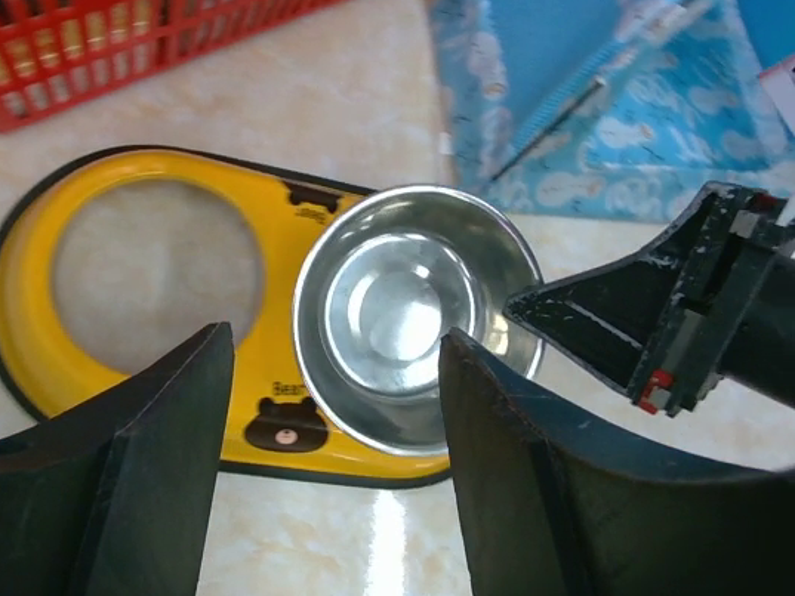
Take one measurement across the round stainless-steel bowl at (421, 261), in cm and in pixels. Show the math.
Physical span: about 13.7 cm
Edges: (316, 400), (514, 229)
Span in pixels = sqrt((514 - 316)^2 + (400 - 229)^2) = 262 px
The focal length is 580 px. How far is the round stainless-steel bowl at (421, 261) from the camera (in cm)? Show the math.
Distance from the camera = focal length * physical span / span in pixels = 580 * 13.7 / 262 = 30.3 cm
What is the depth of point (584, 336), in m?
0.28
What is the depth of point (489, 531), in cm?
9.9
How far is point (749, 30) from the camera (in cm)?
58.8
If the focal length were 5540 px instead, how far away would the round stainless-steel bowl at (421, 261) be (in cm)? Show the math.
Distance from the camera = focal length * physical span / span in pixels = 5540 * 13.7 / 262 = 289.7 cm
